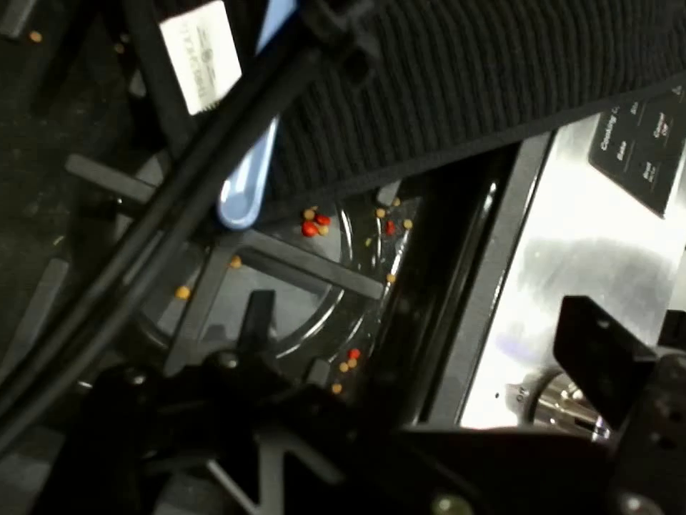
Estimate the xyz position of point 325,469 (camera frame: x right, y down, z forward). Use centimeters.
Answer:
(-0.3, 3.2, 8.0)

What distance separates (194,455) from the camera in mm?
114

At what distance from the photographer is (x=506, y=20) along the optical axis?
252 millimetres

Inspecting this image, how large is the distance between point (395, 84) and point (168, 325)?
0.517 feet

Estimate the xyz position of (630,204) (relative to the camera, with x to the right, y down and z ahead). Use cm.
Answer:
(17.4, -3.2, 32.4)

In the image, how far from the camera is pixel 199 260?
25.5 cm

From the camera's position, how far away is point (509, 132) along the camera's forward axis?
0.833ft

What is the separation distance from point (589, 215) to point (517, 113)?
0.297ft

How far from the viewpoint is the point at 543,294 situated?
11.69 inches

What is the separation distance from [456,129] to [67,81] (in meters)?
0.215

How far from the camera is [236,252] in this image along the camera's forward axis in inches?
9.23

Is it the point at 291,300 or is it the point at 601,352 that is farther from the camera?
the point at 291,300

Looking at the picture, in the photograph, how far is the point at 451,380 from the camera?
254mm

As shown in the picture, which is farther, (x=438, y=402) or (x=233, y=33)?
(x=438, y=402)

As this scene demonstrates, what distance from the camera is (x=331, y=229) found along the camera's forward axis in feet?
0.894

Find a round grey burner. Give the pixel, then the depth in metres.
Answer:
(302, 304), 0.267 metres

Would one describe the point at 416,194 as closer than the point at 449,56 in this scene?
No

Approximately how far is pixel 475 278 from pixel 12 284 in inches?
9.49
